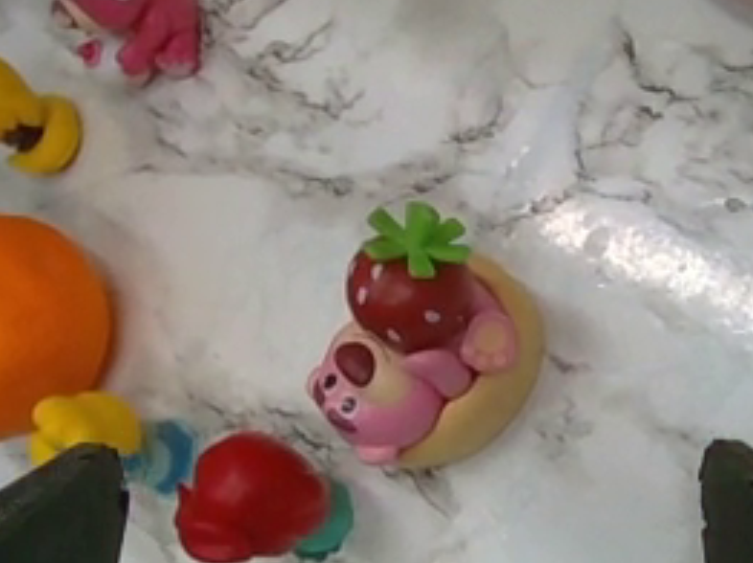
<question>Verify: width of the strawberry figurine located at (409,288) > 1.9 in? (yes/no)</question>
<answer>no</answer>
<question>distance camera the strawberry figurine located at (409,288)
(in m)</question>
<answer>0.27</answer>
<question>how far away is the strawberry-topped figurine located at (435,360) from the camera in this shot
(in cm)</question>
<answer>28</answer>
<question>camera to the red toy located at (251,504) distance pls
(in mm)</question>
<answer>286</answer>
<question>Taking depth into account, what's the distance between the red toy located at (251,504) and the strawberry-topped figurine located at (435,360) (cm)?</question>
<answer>6</answer>
